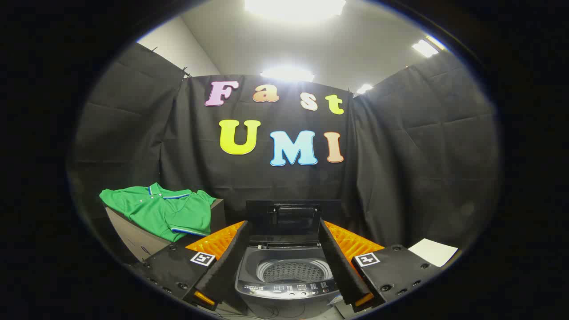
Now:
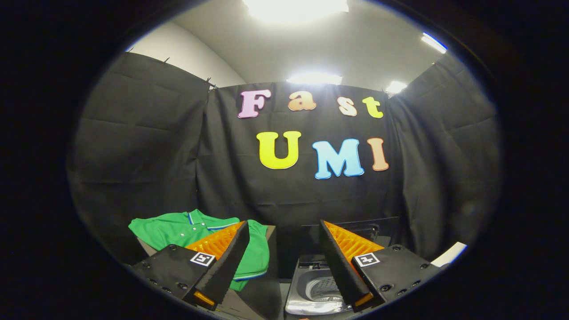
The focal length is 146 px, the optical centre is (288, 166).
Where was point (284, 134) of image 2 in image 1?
[245, 122]
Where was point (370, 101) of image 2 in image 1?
[332, 98]
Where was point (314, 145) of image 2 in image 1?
[271, 134]
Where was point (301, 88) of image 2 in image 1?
[268, 81]
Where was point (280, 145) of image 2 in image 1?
[240, 132]
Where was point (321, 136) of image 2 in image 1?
[279, 126]
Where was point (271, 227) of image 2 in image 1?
[219, 199]
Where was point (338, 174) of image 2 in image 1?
[292, 162]
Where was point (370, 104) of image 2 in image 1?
[332, 101]
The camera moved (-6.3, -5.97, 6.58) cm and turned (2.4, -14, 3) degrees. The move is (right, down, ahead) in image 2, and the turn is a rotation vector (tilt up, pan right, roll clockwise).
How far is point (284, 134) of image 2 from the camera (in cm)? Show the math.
Match in image 1: (245, 122)
Lens distortion: too large to triangulate
Depth by eye ~ 108.7 cm
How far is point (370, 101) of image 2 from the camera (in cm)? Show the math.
Match in image 1: (332, 98)
Lens distortion: too large to triangulate
Depth by eye ~ 111.9 cm
